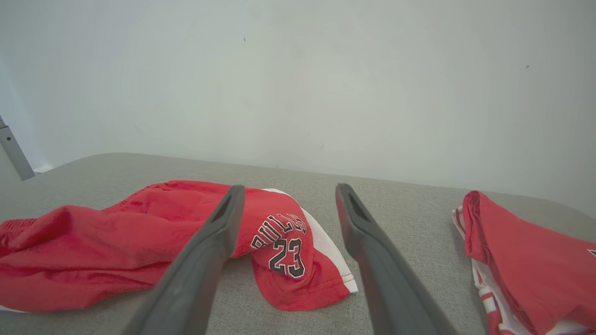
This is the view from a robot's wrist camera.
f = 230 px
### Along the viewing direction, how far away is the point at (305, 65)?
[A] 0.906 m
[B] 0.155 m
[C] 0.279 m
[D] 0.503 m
[D]

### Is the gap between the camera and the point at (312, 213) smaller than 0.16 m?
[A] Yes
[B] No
[B]

